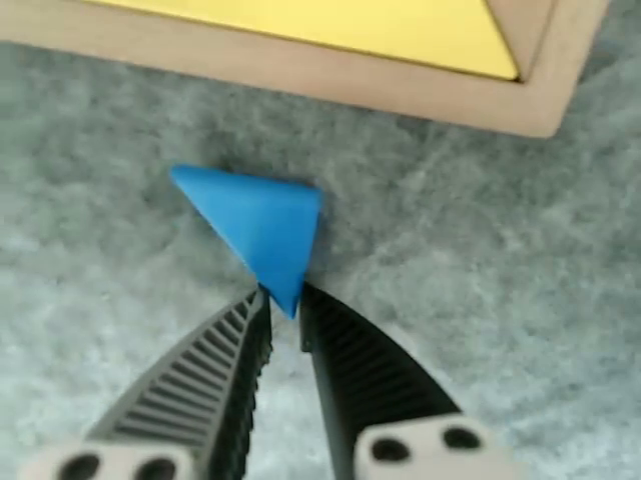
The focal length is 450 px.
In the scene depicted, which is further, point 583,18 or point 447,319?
point 447,319

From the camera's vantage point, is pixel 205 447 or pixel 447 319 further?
pixel 447 319

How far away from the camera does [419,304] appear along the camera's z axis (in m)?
0.125

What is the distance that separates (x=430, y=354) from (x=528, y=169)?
58mm

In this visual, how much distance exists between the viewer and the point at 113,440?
75 mm

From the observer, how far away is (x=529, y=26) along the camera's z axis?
8.9 cm

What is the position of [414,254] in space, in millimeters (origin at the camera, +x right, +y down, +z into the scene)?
(25, 3, 118)

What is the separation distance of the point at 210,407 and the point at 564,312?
0.097 meters

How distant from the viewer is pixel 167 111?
4.10 inches

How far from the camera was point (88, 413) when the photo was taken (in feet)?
0.476

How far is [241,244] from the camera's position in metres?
0.110

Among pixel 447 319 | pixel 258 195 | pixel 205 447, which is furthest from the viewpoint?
pixel 447 319

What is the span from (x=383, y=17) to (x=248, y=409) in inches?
3.33

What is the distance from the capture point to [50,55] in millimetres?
100

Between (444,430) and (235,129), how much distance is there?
0.076 m

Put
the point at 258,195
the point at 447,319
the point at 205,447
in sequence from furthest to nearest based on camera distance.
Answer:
the point at 447,319 > the point at 258,195 > the point at 205,447

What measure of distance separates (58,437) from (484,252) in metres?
0.147

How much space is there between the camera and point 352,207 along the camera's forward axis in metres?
0.113

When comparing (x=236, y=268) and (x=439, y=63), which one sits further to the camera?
(x=236, y=268)

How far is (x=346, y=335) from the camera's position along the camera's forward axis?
0.102 meters

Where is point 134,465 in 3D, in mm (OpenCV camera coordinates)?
(-27, 33, 67)

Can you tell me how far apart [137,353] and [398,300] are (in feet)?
0.255

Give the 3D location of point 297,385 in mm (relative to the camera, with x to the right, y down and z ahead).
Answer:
(-7, 44, 138)
